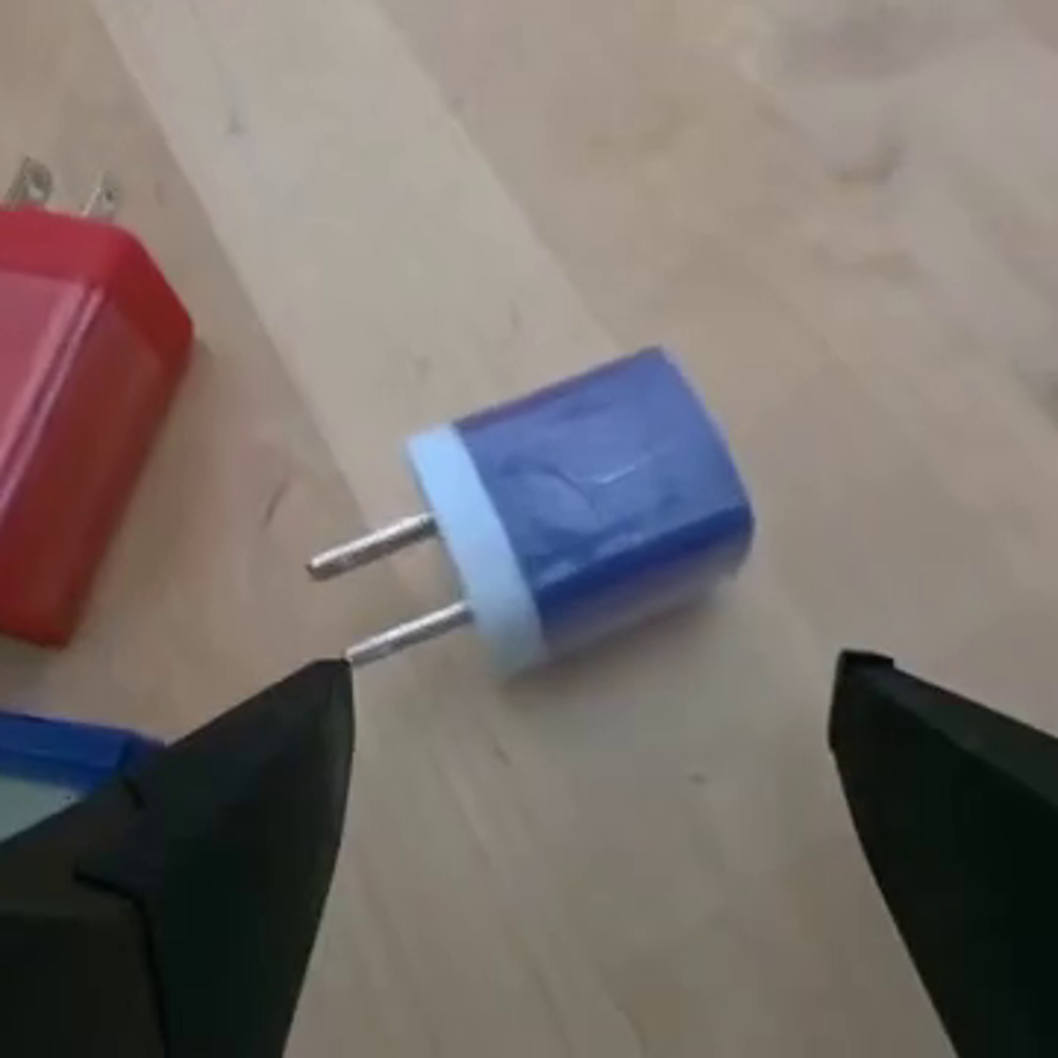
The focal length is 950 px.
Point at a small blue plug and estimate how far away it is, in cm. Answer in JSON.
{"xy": [589, 515], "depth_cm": 10.9}
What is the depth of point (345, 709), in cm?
10.0
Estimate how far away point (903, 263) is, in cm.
14.8
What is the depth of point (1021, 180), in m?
0.15
